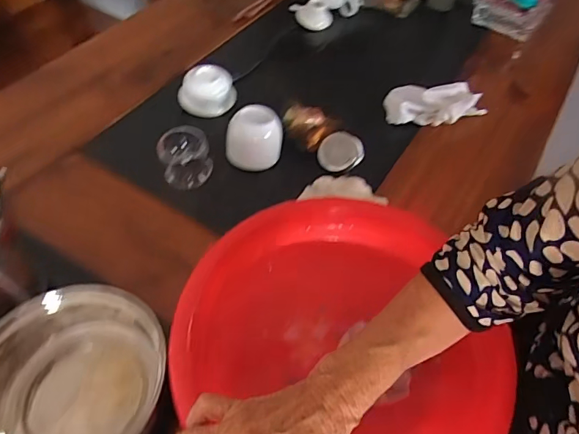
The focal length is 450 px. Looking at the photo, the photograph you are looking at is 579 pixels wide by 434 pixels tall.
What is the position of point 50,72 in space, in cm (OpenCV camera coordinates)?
(-38.0, -23.1, 74.0)

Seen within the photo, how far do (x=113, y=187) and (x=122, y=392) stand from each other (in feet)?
0.907

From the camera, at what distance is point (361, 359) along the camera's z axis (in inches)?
12.46

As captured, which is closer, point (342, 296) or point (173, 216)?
point (342, 296)

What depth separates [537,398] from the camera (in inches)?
15.63

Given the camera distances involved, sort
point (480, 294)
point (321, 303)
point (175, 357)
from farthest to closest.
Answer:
point (321, 303)
point (175, 357)
point (480, 294)

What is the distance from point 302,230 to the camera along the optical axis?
0.499 metres

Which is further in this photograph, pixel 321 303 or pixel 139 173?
pixel 139 173

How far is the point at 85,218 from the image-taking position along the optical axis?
1.885 ft

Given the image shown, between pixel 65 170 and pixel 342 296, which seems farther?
pixel 65 170

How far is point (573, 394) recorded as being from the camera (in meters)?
0.322

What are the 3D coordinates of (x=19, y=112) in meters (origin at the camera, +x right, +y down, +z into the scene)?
(-0.390, -0.152, 0.677)

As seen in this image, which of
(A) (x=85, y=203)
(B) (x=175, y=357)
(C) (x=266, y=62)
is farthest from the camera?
(C) (x=266, y=62)

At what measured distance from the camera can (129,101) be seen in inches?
28.95

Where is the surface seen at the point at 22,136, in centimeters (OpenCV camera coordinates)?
(-37.9, -11.5, 66.4)

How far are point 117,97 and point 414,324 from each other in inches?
23.92

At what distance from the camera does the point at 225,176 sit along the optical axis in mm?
637

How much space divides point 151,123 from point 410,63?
538 millimetres

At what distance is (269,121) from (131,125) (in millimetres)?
224

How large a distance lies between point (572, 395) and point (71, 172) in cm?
63.0

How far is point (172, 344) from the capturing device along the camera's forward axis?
16.09 inches

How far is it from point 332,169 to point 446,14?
20.29 inches

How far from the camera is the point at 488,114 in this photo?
73.9cm
